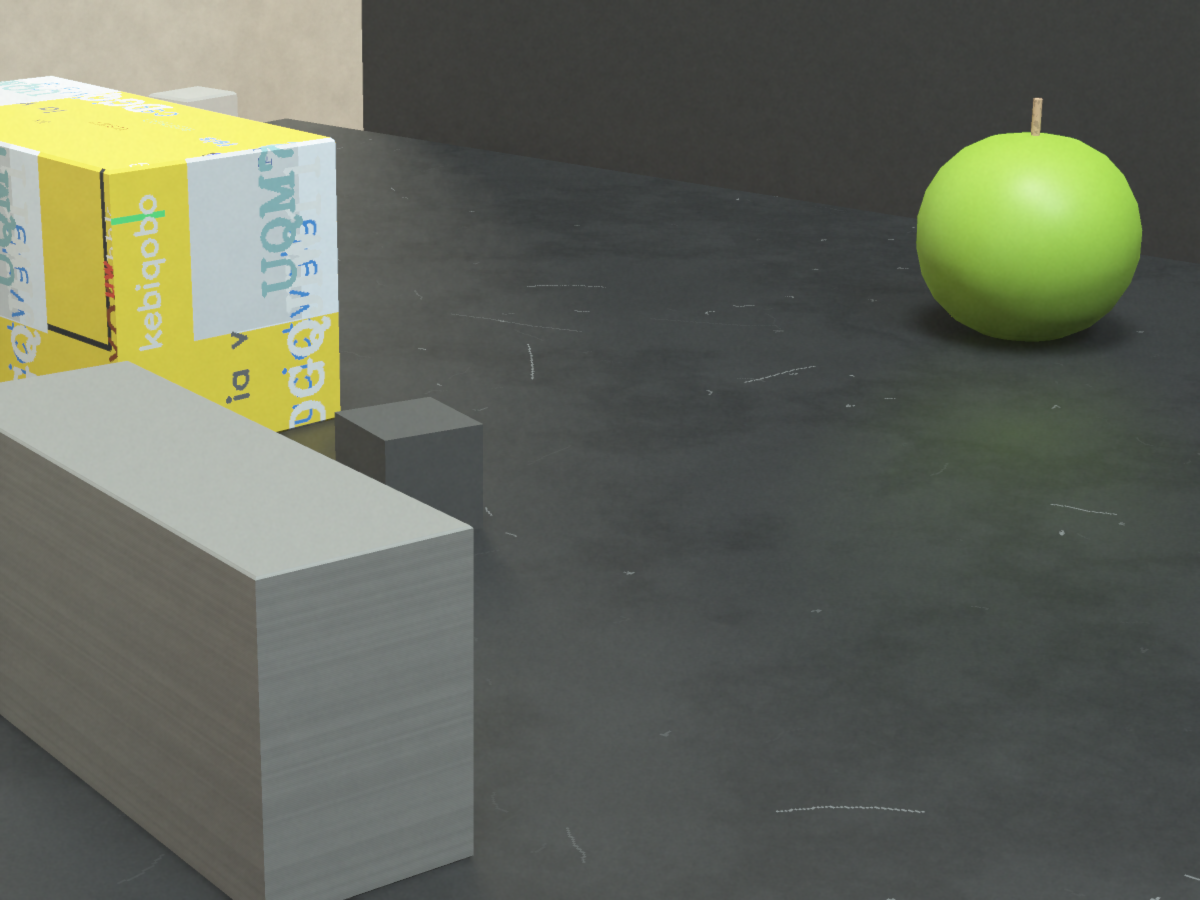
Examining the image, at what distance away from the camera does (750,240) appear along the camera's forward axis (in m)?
0.779

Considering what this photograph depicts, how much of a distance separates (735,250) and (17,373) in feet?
0.915

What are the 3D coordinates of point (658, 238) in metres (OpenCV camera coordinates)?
(0.020, -0.071, 0.779)

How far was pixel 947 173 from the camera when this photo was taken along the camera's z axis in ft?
2.125

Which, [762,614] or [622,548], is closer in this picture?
[762,614]

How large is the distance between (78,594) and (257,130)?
21.8 centimetres

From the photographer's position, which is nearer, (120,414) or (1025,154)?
(120,414)

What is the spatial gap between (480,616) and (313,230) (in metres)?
0.141

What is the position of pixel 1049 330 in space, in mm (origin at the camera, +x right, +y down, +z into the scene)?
(125, -33, 644)

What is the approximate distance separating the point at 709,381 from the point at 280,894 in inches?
11.77

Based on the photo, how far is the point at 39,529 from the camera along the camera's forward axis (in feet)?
1.245

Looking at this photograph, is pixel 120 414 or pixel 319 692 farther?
pixel 120 414

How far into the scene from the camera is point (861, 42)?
2.894 ft

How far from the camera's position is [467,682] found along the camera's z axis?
13.84 inches

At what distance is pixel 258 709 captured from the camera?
32.9cm

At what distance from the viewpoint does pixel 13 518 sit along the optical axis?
38.7cm

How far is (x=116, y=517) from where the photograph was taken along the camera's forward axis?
0.355 m
